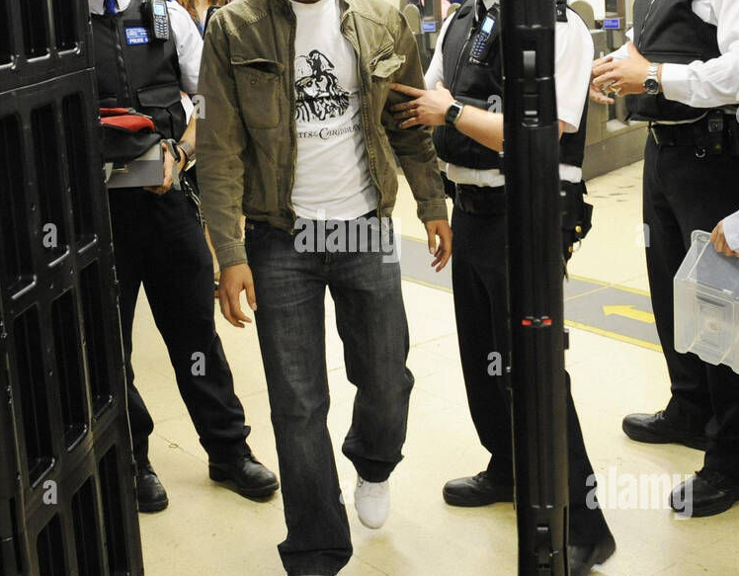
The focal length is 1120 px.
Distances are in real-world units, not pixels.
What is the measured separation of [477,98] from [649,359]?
1948 mm

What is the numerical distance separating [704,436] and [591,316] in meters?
1.48

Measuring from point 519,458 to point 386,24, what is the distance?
5.00 ft

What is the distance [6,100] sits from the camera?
5.23 feet

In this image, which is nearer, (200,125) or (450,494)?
(200,125)

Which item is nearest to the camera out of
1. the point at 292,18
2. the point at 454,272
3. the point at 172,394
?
the point at 292,18

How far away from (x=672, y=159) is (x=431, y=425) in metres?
1.31

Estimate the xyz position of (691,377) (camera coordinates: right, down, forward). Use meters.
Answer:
(1.05, 0.29, 3.71)

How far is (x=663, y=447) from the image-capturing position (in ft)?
12.4

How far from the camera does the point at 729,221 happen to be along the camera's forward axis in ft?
8.47

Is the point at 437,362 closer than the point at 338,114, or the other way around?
the point at 338,114

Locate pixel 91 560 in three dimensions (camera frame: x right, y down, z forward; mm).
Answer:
(-489, 480, 1972)

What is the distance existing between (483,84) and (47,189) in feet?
4.79

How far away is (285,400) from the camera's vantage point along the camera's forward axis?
2.79 metres

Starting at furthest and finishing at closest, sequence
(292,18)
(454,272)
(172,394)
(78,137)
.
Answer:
(172,394) > (454,272) > (292,18) > (78,137)

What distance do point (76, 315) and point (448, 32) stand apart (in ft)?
5.51

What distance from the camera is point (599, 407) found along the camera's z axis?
4113mm

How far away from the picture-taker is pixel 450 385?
174 inches

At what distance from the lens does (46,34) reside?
1.76m

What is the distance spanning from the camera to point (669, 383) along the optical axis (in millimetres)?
4322

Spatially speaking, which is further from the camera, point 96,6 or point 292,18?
point 96,6

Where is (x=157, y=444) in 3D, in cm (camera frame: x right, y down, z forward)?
(-76, 56, 404)

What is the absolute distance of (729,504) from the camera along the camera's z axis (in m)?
3.35
